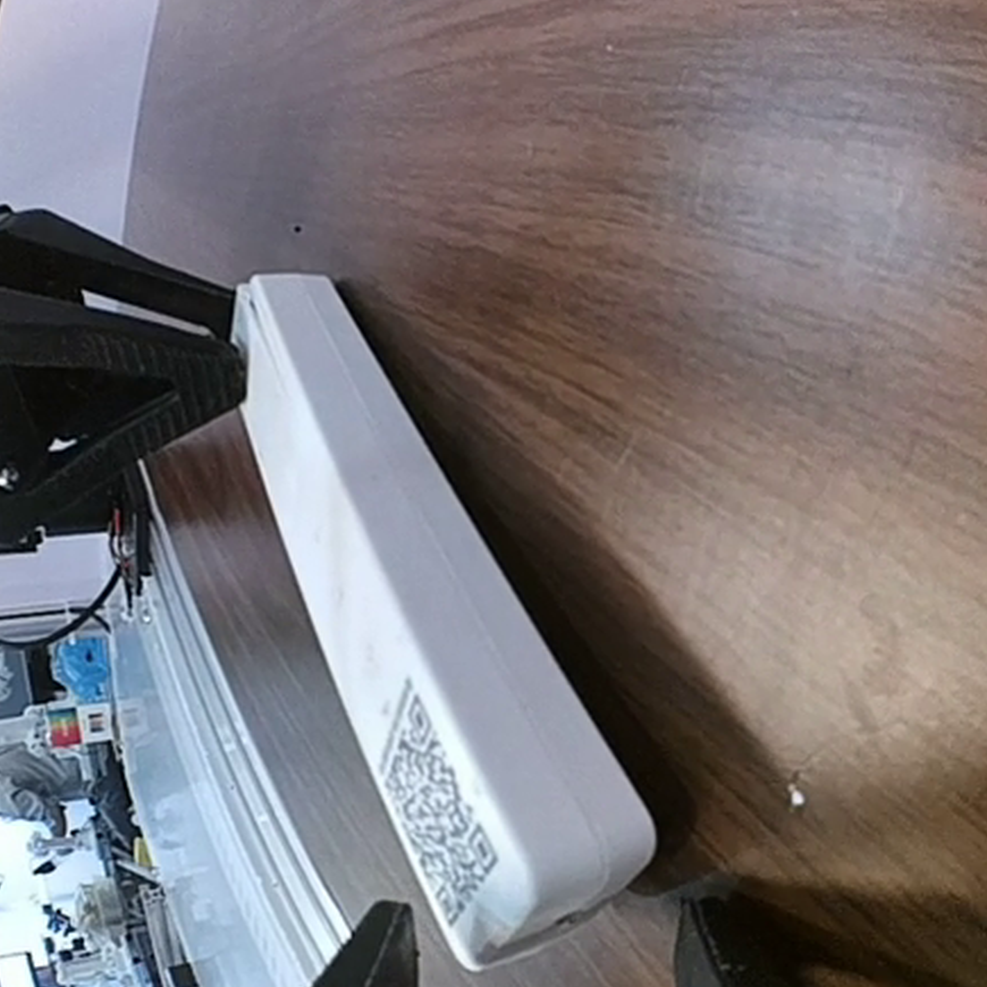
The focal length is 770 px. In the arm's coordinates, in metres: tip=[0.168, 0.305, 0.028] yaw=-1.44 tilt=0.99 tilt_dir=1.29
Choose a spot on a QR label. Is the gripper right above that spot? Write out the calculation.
QR label: at (450, 847)
Spot straight below the gripper: (548, 938)
Gap right in the image: about -0.009 m
Gap up in the image: about 0.013 m
Image right, in the arm's axes = (cos(yaw), sin(yaw)) = (cos(-1.44), sin(-1.44)) = (0.130, -0.991)
Image up, in the arm's axes = (-sin(yaw), cos(yaw)) = (0.991, 0.130)
Move = gap right * image right + gap up * image up = -0.009 * (0.130, -0.991) + 0.013 * (0.991, 0.130) = (0.012, 0.011) m
Target = tip + move = (0.168, 0.305) + (0.012, 0.011) = (0.180, 0.316) m
Distance to move = sqrt(0.012^2 + 0.011^2) = 0.016 m
Lined up (within 0.02 m)? 0.016 < 0.02, so yes
